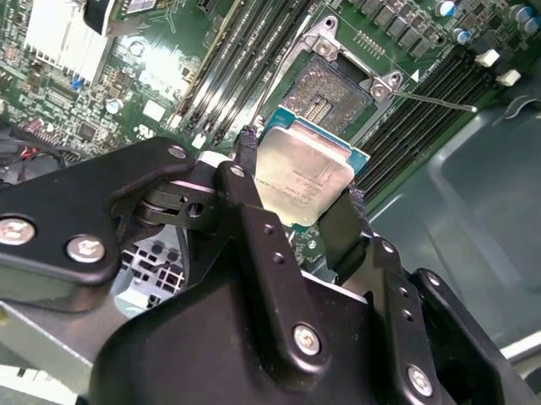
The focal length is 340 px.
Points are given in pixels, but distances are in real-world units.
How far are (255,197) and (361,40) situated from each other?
0.514ft

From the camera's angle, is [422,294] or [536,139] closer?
[422,294]

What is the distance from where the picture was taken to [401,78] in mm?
217

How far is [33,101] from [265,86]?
6.66 inches

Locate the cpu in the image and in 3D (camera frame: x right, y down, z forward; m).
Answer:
(306,180), at (0.016, -0.009, 0.146)

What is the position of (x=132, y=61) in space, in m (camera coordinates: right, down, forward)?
(-0.091, -0.093, 0.222)

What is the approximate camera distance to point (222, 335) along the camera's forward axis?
6.2 centimetres

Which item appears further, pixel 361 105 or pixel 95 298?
pixel 361 105

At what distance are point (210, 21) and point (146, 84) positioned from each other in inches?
2.44

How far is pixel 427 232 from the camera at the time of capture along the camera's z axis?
0.715 feet

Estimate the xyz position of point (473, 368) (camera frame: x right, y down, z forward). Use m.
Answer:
(0.053, 0.044, 0.086)

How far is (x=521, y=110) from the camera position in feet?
0.67

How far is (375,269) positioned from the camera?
104 millimetres

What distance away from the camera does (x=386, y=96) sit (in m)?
0.22

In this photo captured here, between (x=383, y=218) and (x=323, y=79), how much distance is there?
117 millimetres

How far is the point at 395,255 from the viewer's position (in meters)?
0.12

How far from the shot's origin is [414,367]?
0.07 metres

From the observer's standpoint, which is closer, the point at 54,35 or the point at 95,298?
the point at 95,298
